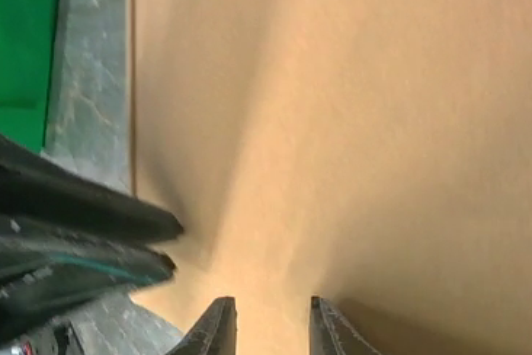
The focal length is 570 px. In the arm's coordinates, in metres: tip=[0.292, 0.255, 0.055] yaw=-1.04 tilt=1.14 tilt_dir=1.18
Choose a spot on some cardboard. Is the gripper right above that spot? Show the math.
Cardboard: pixel (377, 90)
Spot straight below the gripper: (307, 304)
Error right in the image ≈ 0.029 m
Error up in the image ≈ 0.053 m
Image right, in the arm's axes = (cos(yaw), sin(yaw)) = (cos(-1.04), sin(-1.04)) = (0.506, -0.862)
Image up, in the arm's axes = (-sin(yaw), cos(yaw)) = (0.862, 0.506)
Move = error right * image right + error up * image up = 0.029 * (0.506, -0.862) + 0.053 * (0.862, 0.506) = (0.060, 0.002) m
New position = tip + move = (0.292, 0.255) + (0.060, 0.002) = (0.352, 0.257) m
Distance to move = sqrt(0.060^2 + 0.002^2) = 0.060 m
Lined up (within 0.02 m)? 0.060 >= 0.02, so no
